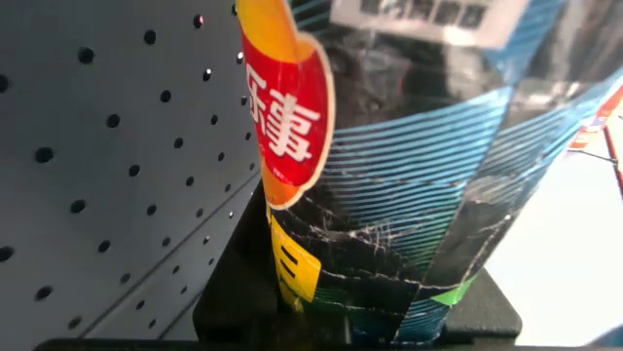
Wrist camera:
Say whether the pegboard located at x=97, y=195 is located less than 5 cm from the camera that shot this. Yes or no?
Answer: no
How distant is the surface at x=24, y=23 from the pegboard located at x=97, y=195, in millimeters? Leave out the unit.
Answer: 62
